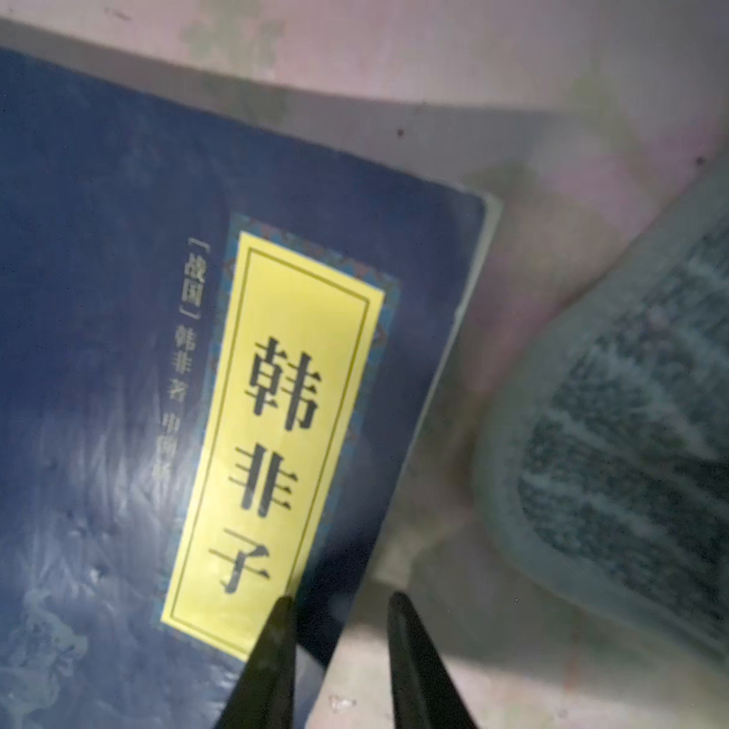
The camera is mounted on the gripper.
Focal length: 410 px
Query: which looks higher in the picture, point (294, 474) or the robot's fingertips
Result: point (294, 474)
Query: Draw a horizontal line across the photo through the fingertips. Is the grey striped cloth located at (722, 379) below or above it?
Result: above
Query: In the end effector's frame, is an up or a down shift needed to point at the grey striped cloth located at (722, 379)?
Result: up
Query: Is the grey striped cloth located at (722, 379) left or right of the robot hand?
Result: right
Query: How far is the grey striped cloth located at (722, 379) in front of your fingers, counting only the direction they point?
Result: 0.5 cm
